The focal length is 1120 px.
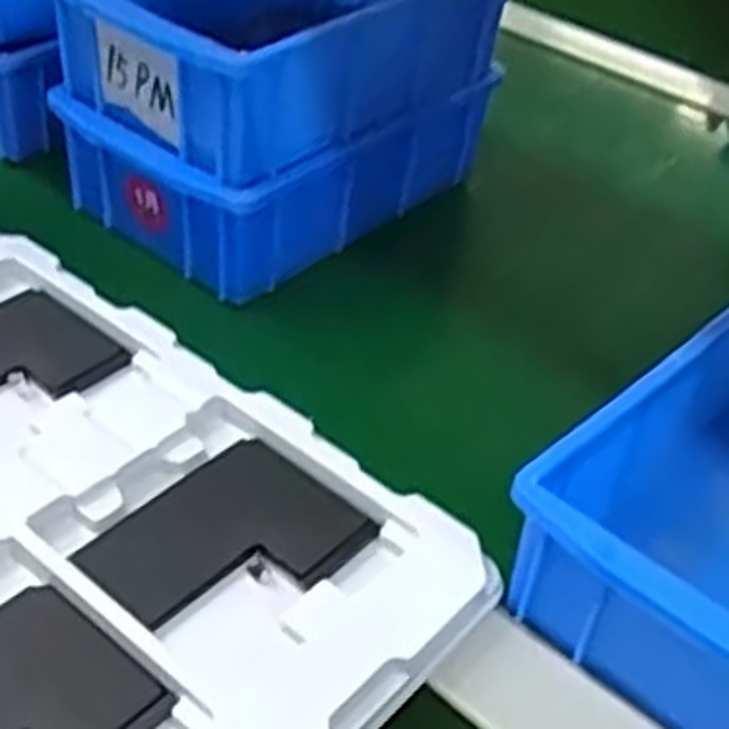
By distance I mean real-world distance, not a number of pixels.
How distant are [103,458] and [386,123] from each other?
21.3 centimetres

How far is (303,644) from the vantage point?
0.355 meters

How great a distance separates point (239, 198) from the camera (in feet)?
1.544

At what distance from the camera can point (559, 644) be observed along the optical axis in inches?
15.17

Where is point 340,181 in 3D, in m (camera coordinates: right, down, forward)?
(-0.011, -0.084, 0.517)

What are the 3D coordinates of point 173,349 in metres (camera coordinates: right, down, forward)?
(-0.079, -0.006, 0.459)

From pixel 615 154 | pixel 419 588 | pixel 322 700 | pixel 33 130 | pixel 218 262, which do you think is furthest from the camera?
pixel 615 154

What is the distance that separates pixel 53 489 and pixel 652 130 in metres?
0.436

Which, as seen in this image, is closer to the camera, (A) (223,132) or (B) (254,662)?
(B) (254,662)

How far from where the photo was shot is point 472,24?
0.536 metres

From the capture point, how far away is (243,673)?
0.347 m

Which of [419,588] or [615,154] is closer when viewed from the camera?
[419,588]

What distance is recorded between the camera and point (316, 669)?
1.139ft

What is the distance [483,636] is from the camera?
0.386m

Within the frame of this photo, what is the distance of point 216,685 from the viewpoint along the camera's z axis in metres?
0.342

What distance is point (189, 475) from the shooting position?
0.413 meters

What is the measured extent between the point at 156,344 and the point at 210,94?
10.5cm

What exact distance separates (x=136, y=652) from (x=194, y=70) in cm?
22.6

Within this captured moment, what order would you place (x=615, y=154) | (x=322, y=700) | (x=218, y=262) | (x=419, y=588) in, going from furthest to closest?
(x=615, y=154), (x=218, y=262), (x=419, y=588), (x=322, y=700)

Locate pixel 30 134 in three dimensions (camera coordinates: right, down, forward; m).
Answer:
(-0.179, -0.123, 0.588)

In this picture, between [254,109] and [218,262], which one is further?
[218,262]

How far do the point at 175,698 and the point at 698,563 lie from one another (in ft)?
0.638
